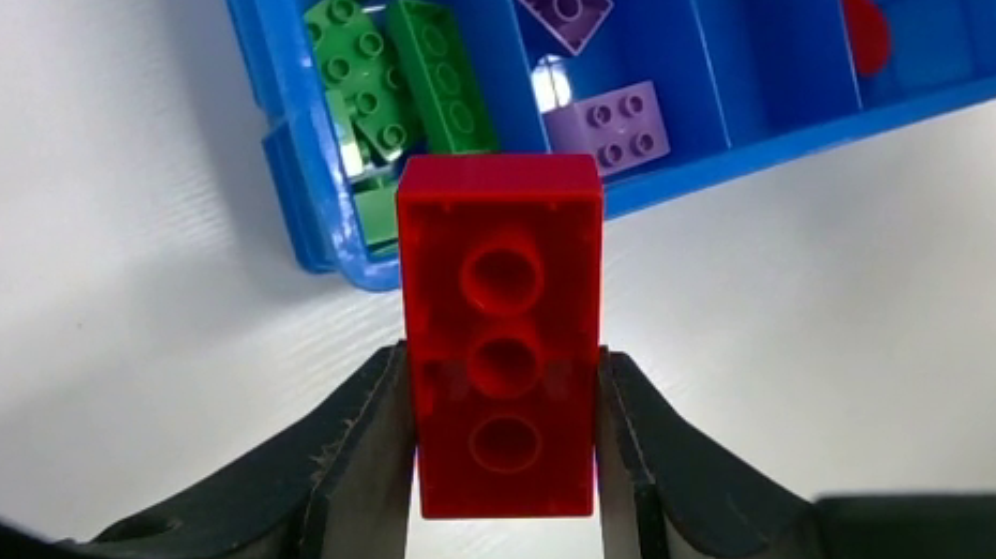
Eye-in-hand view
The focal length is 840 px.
Before I do anything, I need to know how wide the red lego at (500, 230) is. A rough figure will do.
Answer:
0.03 m
What is the distance between the camera and the red lego at (500, 230)? A rough figure will do.
Answer:
0.13 m
In terms of distance to the camera, which is greater: the green lego at (423, 26) or the blue plastic tray?
Answer:
the blue plastic tray
Okay, and how long is the red lego at (500, 230)? A rough figure will do.
Answer:
0.07 m
